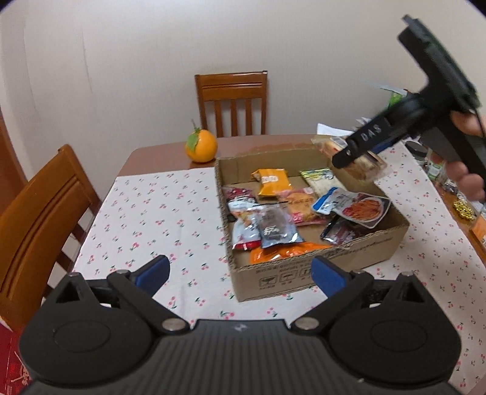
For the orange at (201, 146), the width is eight centimetres.
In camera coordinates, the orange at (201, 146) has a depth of fifty centimetres.
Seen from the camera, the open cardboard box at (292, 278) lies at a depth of twenty-five centimetres.
